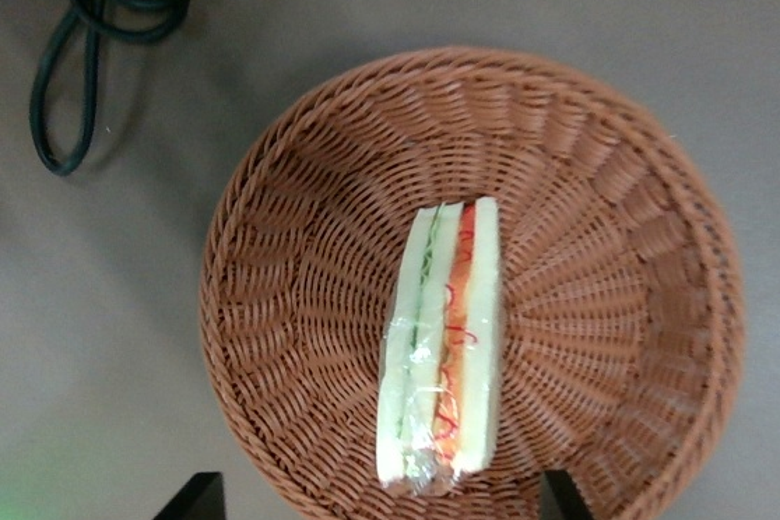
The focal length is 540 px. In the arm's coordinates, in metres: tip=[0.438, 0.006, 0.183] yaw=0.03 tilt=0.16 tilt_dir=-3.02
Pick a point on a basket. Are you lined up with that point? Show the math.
Basket: pixel (629, 308)
Spot straight below the gripper: (449, 389)
Offset right in the image ≈ 0.090 m
Offset up in the image ≈ 0.019 m
Image right, in the arm's axes = (cos(yaw), sin(yaw)) = (cos(0.03), sin(0.03)) = (1.000, 0.030)
Image up, in the arm's axes = (-sin(yaw), cos(yaw)) = (-0.030, 1.000)
Move = offset right × image right + offset up × image up = 0.090 × (1.000, 0.030) + 0.019 × (-0.030, 1.000) = (0.089, 0.022) m
New position = tip + move = (0.438, 0.006) + (0.089, 0.022) = (0.527, 0.028) m
Distance to move = √(0.089² + 0.022²) = 0.092 m
Lined up (within 0.02 m)? 0.092 ≥ 0.02, so no
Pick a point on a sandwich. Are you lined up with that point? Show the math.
Sandwich: pixel (445, 341)
Spot straight below the gripper: (449, 389)
Offset right in the image ≈ -0.004 m
Offset up in the image ≈ 0.017 m
Image right, in the arm's axes = (cos(yaw), sin(yaw)) = (cos(0.03), sin(0.03)) = (1.000, 0.030)
Image up, in the arm's axes = (-sin(yaw), cos(yaw)) = (-0.030, 1.000)
Move = offset right × image right + offset up × image up = -0.004 × (1.000, 0.030) + 0.017 × (-0.030, 1.000) = (-0.005, 0.017) m
New position = tip + move = (0.438, 0.006) + (-0.005, 0.017) = (0.433, 0.023) m
Distance to move = √((-0.005)² + 0.017²) = 0.018 m
Lined up (within 0.02 m)? 0.018 < 0.02, so yes
